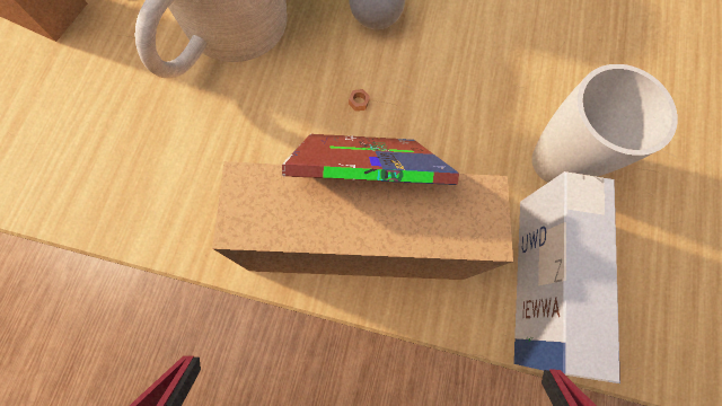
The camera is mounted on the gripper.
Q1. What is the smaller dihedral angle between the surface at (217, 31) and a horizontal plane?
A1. 86 degrees

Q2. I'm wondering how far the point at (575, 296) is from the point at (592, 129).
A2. 84 millimetres

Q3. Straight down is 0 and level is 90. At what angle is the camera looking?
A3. 17 degrees

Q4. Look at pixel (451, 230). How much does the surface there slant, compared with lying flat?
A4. 0 degrees

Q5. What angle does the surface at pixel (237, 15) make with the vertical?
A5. 4 degrees

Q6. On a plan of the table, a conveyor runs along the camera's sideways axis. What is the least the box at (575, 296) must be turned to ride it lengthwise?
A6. 81 degrees

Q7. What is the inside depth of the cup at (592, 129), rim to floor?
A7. 66 millimetres

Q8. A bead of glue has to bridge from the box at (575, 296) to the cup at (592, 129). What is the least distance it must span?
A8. 7 millimetres

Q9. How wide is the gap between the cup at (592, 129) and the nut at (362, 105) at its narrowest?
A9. 115 millimetres

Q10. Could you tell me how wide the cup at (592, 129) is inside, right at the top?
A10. 47 millimetres

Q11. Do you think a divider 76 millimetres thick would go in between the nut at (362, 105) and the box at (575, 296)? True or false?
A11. true

